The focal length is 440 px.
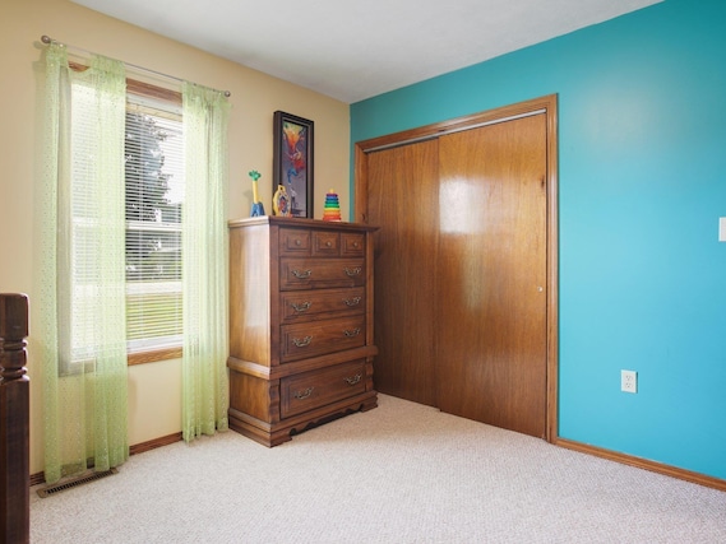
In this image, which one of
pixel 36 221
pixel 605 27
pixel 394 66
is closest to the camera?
pixel 36 221

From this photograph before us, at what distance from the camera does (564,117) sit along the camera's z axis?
263cm

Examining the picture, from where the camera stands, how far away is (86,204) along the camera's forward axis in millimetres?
2252

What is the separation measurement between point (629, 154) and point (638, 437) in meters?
1.53

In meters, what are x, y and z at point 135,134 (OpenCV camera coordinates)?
(-1.31, -0.79, 2.48)

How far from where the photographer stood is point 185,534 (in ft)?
5.63

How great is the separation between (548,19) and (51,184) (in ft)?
9.07

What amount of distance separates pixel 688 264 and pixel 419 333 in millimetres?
1755

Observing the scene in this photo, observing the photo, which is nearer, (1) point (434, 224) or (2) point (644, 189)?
(2) point (644, 189)

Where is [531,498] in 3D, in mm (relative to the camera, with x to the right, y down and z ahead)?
(768, 1038, 2015)

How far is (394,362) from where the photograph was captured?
357 cm

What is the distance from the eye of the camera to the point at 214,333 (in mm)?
2760

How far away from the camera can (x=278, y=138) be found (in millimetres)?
3137

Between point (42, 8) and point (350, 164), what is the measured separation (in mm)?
2273

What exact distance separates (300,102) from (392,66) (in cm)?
78

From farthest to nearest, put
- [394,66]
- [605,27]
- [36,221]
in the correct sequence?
[394,66] → [605,27] → [36,221]

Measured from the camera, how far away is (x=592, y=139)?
2534mm

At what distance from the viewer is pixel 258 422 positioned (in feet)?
8.59

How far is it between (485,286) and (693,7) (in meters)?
1.80

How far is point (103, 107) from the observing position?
89.5 inches

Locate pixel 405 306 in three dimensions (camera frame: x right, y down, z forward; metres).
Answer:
(0.33, 0.28, 3.50)

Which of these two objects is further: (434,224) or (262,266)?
(434,224)
